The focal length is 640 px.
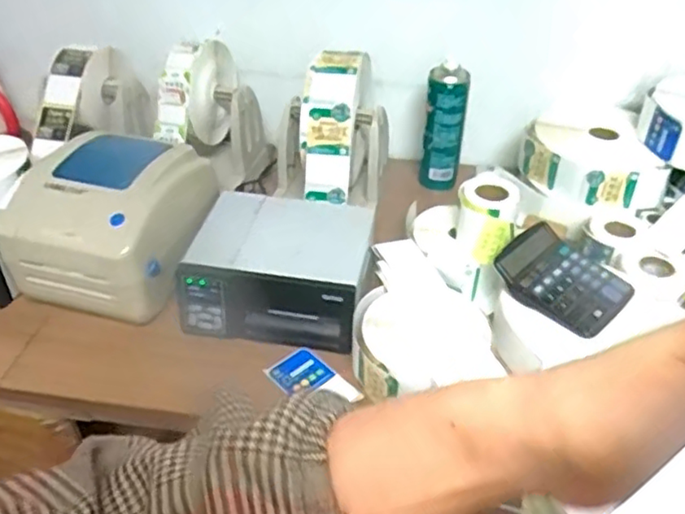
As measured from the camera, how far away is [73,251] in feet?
2.474

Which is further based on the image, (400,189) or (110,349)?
(400,189)

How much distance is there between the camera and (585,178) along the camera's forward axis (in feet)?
3.091

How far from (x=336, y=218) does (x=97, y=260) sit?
0.307 meters

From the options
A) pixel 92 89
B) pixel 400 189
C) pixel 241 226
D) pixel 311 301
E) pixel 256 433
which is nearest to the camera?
pixel 256 433

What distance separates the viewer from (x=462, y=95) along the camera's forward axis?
3.317ft

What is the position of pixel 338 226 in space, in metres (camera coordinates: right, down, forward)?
(-0.005, -0.041, 0.858)

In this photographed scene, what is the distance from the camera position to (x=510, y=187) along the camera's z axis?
2.842 feet

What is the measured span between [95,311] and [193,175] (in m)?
0.212

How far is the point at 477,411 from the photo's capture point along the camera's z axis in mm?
218

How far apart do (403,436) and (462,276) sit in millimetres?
609

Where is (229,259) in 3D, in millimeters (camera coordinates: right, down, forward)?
(-139, 3, 783)

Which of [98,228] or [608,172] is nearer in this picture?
[98,228]

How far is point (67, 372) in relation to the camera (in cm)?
77.5

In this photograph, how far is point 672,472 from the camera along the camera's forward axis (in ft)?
0.462

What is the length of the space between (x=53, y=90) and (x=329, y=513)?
0.991 m

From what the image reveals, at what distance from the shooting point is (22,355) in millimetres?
783

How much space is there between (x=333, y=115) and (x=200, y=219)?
23.2 centimetres

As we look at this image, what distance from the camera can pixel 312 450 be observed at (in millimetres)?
243

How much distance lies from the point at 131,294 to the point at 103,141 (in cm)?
25.7

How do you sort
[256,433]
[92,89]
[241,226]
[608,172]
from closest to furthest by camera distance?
[256,433], [241,226], [608,172], [92,89]

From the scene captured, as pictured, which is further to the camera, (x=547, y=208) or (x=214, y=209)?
(x=547, y=208)

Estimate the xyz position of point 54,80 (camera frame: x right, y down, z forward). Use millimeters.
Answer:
(-454, -280, 1013)
